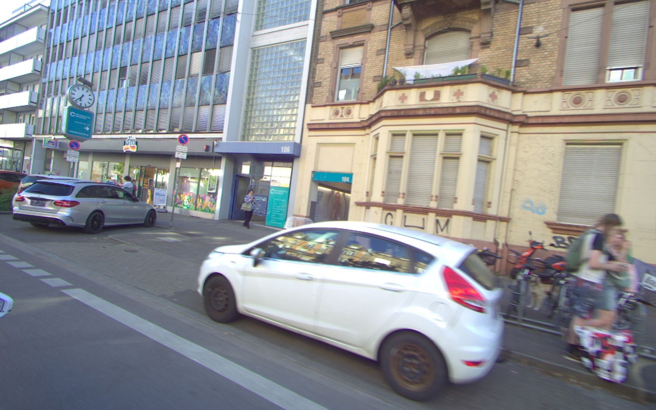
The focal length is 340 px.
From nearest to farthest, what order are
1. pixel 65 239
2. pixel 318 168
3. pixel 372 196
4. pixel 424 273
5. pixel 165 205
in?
pixel 424 273
pixel 65 239
pixel 372 196
pixel 318 168
pixel 165 205

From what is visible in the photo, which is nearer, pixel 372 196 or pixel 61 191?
pixel 61 191

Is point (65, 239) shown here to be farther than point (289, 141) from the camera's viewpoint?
No

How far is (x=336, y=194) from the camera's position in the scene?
16654 millimetres

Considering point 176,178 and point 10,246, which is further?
point 176,178

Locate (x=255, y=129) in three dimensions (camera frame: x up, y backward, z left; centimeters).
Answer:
(417, -1725, 379)

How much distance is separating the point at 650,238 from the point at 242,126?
54.1 feet

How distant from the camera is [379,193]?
1139cm

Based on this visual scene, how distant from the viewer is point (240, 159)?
1745 cm

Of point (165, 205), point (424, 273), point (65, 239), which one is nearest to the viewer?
point (424, 273)

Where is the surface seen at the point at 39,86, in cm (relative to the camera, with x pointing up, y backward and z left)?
(1087, -2975, 2556)

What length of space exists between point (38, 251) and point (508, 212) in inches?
469

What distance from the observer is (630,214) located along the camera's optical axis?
8.92 m

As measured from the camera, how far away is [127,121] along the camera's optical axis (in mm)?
22184

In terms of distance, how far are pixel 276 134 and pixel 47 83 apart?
77.0 feet

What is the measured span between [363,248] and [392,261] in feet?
3.45

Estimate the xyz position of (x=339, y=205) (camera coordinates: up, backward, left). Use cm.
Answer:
(41, -1699, -51)

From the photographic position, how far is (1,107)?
32662mm

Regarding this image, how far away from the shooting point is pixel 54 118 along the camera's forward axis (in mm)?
27947

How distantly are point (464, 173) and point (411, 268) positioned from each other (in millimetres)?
7769

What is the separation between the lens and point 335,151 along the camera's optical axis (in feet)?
45.2

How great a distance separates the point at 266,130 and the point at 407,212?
366 inches

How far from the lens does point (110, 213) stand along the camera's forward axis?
10.4 m
